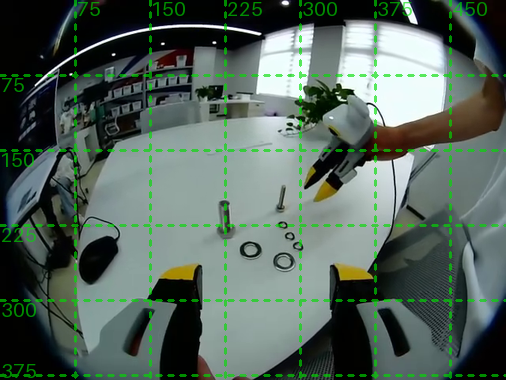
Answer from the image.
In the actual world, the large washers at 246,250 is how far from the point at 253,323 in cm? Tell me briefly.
Somewhere around 12.5 centimeters.
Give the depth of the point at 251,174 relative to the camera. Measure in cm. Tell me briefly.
It's 47.8 centimeters away.
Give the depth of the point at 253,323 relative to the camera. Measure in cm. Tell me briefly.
Depth: 16.6 centimeters.
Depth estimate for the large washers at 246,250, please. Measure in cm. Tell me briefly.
The large washers at 246,250 sits about 26.7 centimeters away.
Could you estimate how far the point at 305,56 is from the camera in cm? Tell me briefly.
Somewhere near 245.1 centimeters.
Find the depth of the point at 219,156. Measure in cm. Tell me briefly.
It's roughly 57.0 centimeters from the lens.
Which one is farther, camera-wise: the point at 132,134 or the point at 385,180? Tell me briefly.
The point at 132,134, I'd say.
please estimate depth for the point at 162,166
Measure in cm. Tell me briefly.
Close to 48.9 centimeters.
